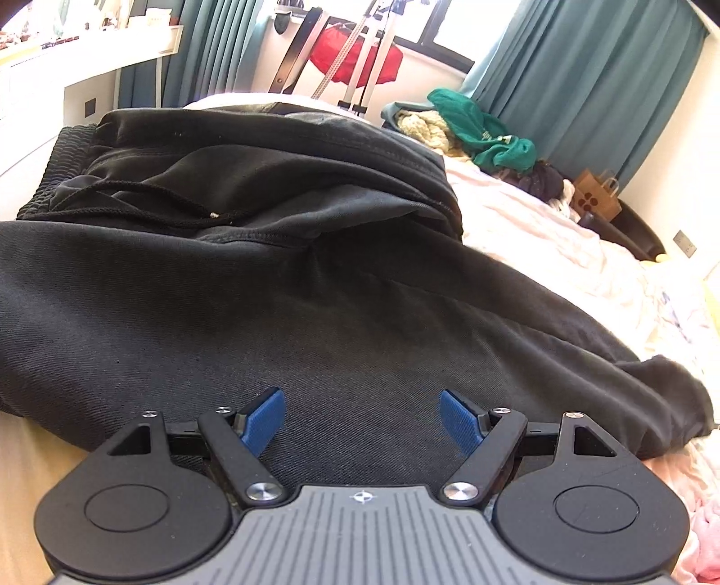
Query: Depth reading at the black woven trousers at column 315, row 315?
A: 243mm B: 471mm C: 912mm
Result: A
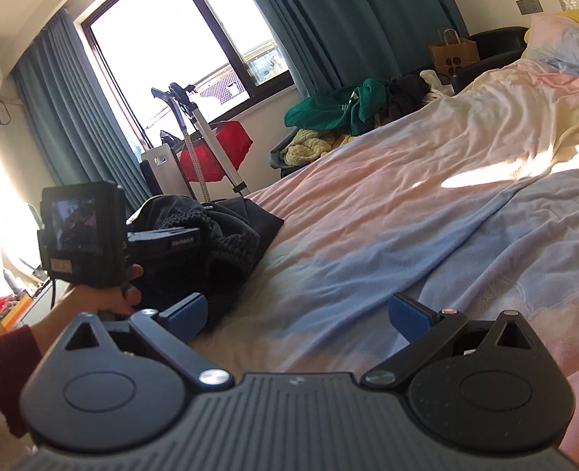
Query: Depth reading at pixel column 220, row 179?
A: 892mm B: 1390mm
Result: B
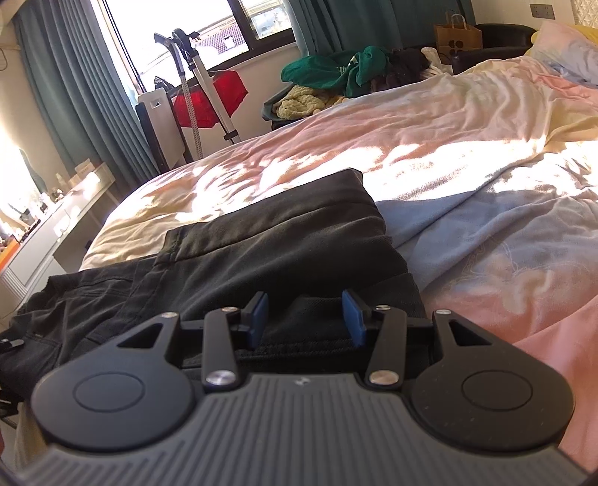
Query: Depth reading at the dark trousers at column 261, row 239?
A: 803mm B: 193mm C: 394mm D: 95mm
Result: B
